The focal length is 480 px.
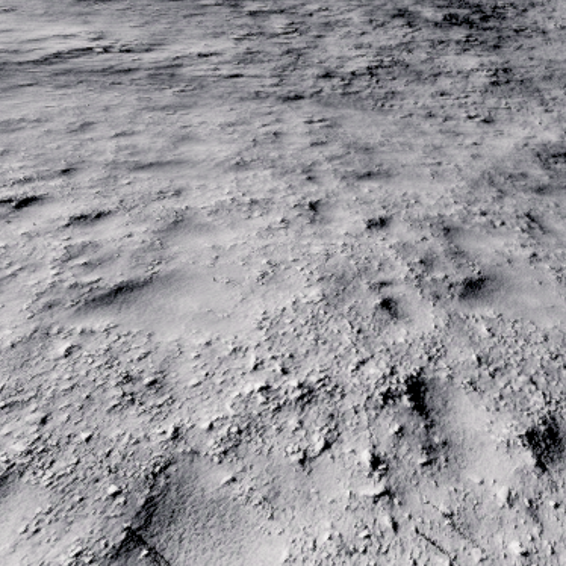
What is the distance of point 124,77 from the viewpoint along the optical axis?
14.4 meters

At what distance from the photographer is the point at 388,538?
3049 millimetres

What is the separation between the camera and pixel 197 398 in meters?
3.97

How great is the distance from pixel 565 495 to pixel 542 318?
2.56 m

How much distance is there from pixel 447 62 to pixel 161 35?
1321cm

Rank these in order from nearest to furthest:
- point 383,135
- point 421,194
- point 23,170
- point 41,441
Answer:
point 41,441, point 23,170, point 421,194, point 383,135

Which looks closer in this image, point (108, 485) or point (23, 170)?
point (108, 485)

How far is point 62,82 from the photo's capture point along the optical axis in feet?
43.8

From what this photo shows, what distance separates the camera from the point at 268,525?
3.10m

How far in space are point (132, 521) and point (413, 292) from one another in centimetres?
377

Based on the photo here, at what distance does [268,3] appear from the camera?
27.9m

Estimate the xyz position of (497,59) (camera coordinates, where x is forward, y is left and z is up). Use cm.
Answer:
(2383, -1132, 1179)

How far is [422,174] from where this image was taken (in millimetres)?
9888

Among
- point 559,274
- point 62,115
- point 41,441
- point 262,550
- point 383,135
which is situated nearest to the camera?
point 262,550

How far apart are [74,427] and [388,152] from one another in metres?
9.26

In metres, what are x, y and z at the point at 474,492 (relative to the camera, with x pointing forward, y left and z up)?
(3.38, -1.33, -1.42)

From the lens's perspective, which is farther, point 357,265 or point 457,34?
point 457,34

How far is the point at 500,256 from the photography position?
6.86 metres

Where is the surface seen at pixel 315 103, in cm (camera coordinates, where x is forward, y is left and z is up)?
(1439, -104, 554)

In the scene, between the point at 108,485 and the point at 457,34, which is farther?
the point at 457,34

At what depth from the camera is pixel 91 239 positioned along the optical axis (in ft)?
20.1

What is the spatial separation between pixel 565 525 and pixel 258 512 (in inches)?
79.8

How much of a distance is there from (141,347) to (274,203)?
150 inches
